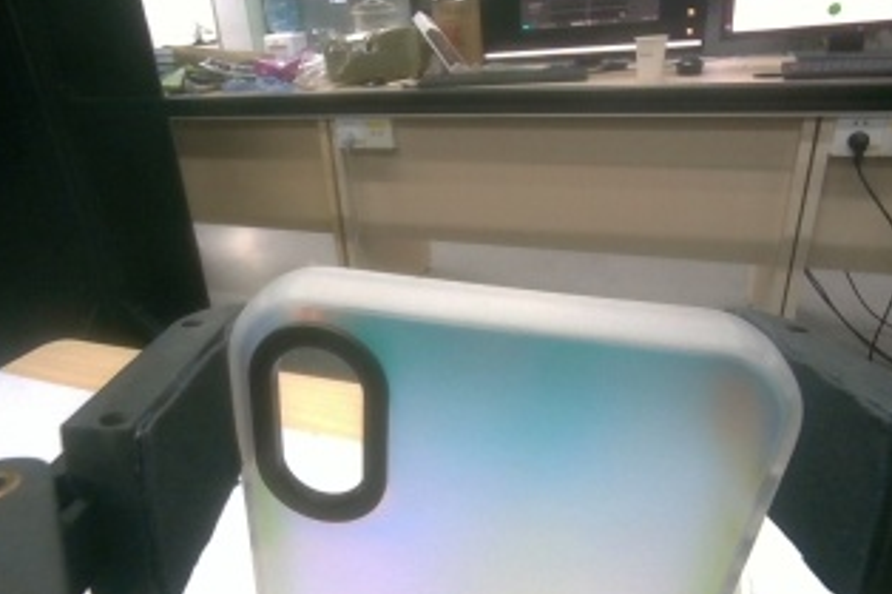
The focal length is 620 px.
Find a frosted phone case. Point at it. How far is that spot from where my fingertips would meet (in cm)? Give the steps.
Where the fingertips would meet: pixel (475, 332), depth ≈ 11.2 cm
Frosted phone case: pixel (583, 419), depth ≈ 7.8 cm
Forward = object depth − fingertip depth = 7.8 − 11.2 = -3.4 cm
Right of the fingertips ≈ 1.1 cm
Down from the fingertips ≈ 0.9 cm
Straight-line distance = √(forward² + right² + down²) = √((-3.4)² + 1.1² + 0.9²) = 3.7 cm
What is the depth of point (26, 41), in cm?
128.8
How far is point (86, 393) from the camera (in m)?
0.53
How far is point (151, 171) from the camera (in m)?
1.43
